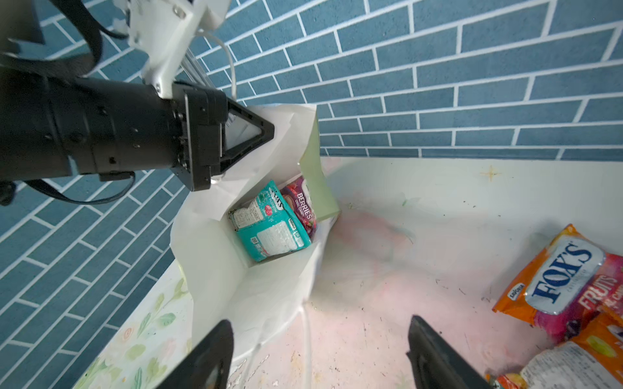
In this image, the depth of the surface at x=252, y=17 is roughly 437 mm.
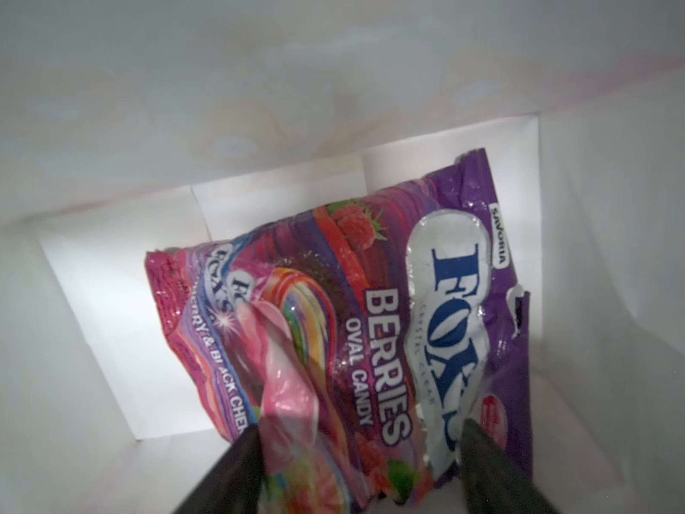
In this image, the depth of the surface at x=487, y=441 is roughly 75 mm.
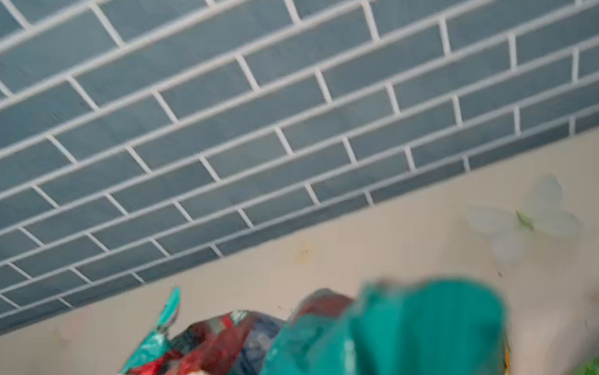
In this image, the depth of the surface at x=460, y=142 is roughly 539 mm.
